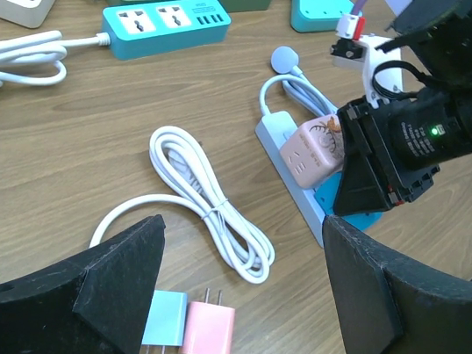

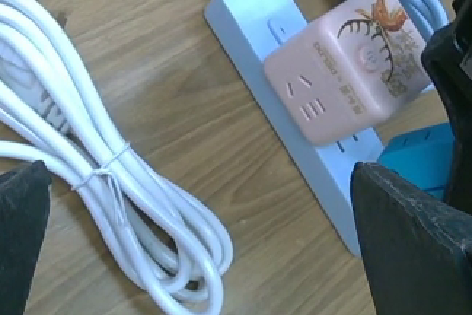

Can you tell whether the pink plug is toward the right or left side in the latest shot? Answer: right
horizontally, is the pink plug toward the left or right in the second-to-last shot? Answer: right
